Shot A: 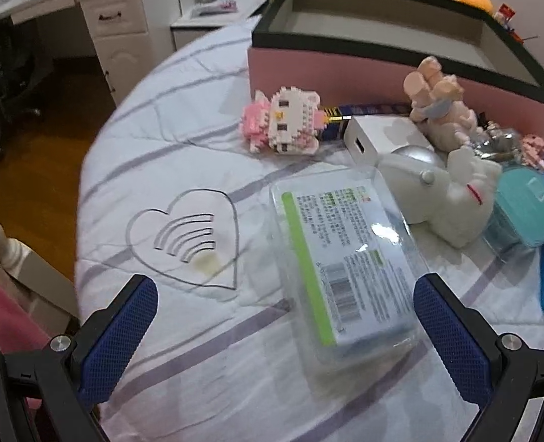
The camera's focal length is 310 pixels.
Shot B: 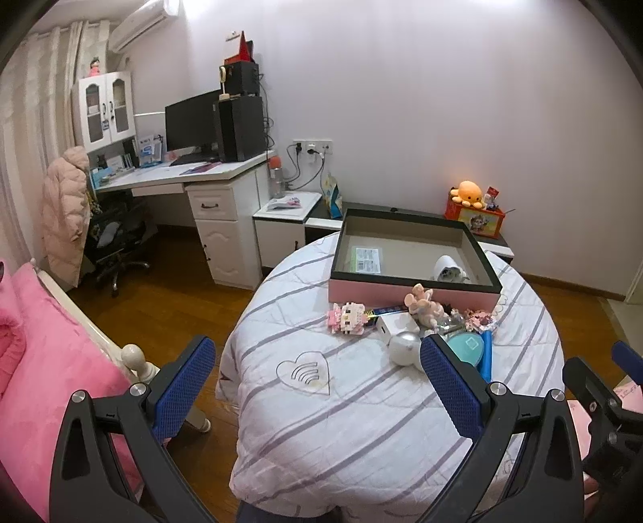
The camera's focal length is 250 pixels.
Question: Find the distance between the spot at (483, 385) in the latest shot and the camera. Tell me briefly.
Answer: It's roughly 6.4cm from the lens.

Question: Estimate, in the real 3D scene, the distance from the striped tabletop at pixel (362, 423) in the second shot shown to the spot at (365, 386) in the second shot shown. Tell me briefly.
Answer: Straight line: 4.7cm.

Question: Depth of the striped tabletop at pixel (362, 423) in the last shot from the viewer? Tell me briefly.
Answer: It's roughly 22.4cm from the lens.

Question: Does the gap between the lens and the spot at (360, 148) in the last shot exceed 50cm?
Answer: Yes

